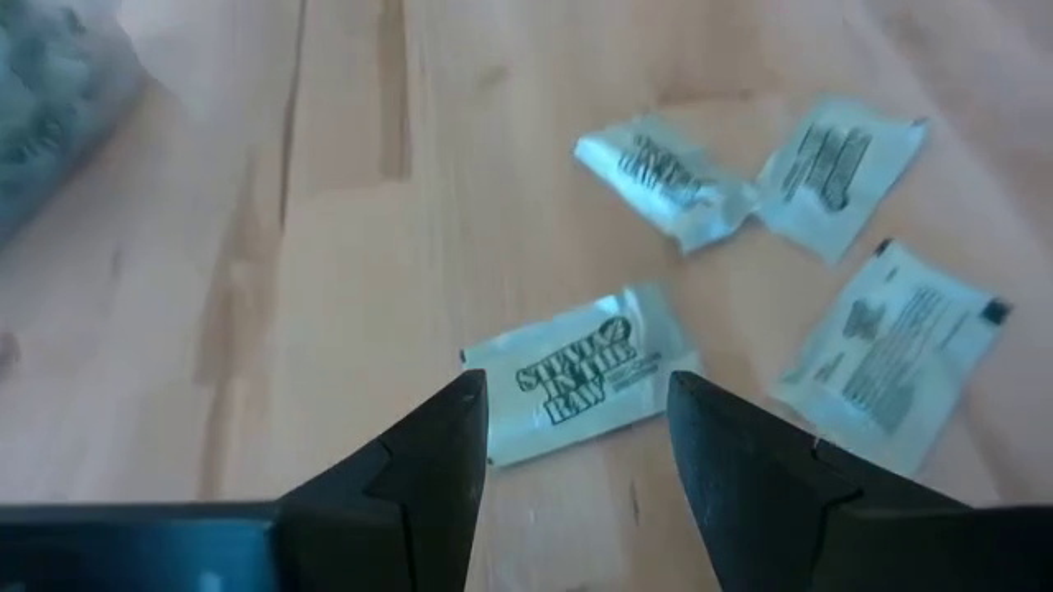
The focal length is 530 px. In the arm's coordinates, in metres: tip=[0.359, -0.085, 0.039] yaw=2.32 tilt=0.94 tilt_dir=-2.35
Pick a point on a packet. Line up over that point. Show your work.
Packet: pixel (579, 369)
Going straight down, the gripper lands at: (578, 436)
Offset right in the picture: about 0.001 m
Offset up in the picture: about 0.018 m
Picture right, in the arm's axes = (cos(yaw), sin(yaw)) = (cos(2.32), sin(2.32)) = (-0.681, 0.732)
Picture up, in the arm's axes = (-sin(yaw), cos(yaw)) = (-0.732, -0.681)
Move = offset right * picture right + offset up * picture up = 0.001 * (-0.681, 0.732) + 0.018 * (-0.732, -0.681) = (-0.014, -0.012) m
Goal = tip + move = (0.359, -0.085) + (-0.014, -0.012) = (0.345, -0.097) m
Distance to move = sqrt((-0.014)^2 + (-0.012)^2) = 0.018 m
Lined up to begin with (within 0.02 m)? 0.018 < 0.02, so yes
